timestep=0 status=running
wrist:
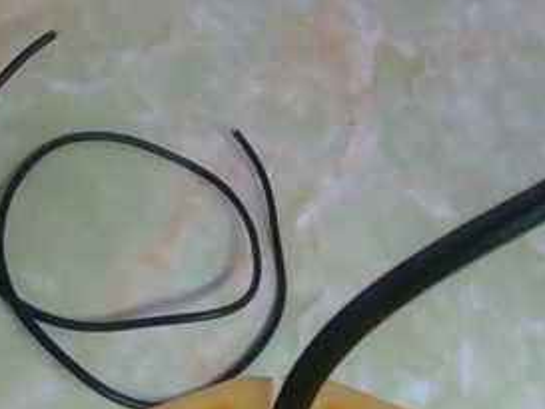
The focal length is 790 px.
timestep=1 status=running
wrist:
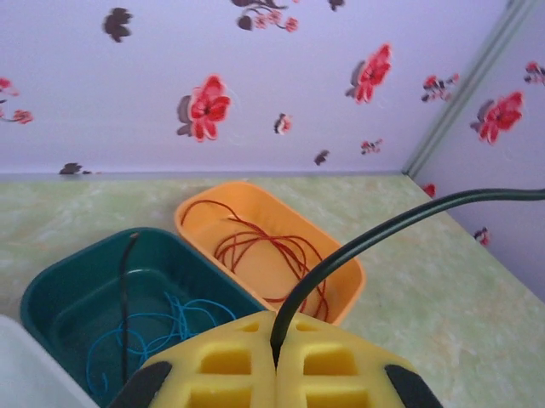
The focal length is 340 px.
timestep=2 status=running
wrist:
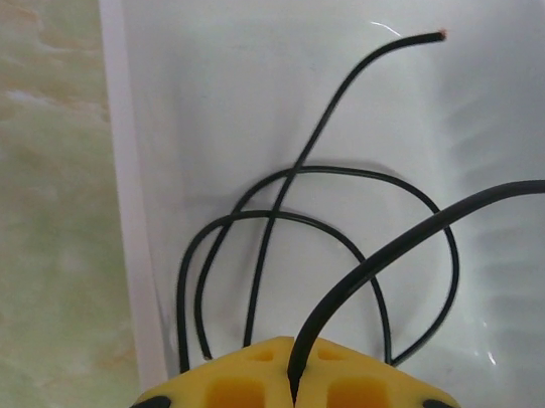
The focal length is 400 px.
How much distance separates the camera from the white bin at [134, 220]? 100 mm
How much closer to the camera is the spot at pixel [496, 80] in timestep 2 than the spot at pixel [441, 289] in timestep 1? 394 mm
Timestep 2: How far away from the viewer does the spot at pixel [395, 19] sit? 188 mm
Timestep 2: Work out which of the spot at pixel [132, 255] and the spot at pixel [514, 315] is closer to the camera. the spot at pixel [132, 255]
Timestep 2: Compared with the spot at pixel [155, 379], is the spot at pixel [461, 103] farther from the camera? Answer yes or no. yes
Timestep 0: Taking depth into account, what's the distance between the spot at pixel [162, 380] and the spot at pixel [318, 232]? 93 mm
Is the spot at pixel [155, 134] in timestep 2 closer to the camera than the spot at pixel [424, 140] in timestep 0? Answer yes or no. yes
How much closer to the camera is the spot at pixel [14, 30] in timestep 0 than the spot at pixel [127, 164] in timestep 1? 270 mm
